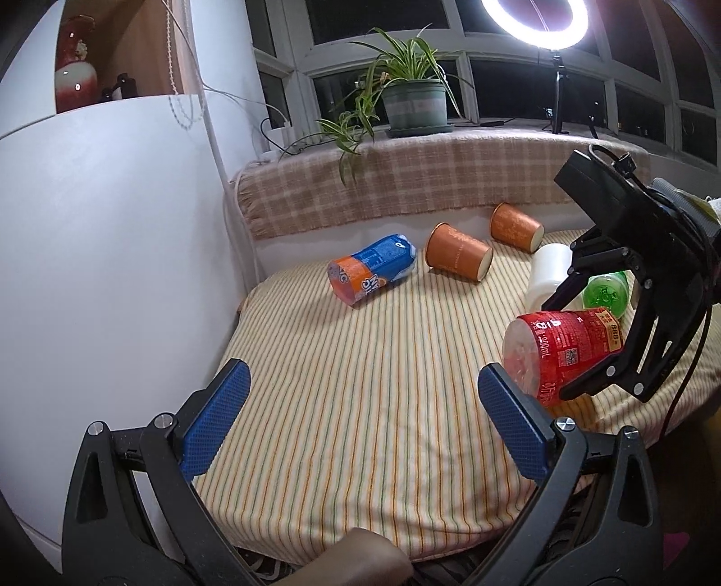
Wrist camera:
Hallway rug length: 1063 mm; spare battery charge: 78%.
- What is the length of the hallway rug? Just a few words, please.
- 1063 mm
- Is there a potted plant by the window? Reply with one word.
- Yes
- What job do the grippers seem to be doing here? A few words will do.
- Picking up cups and bottles
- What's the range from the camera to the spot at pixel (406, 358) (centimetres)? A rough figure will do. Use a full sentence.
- The spot at pixel (406, 358) appears at a camera distance of 29 centimeters.
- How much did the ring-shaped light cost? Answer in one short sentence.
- The photo can't tell me what the light cost.
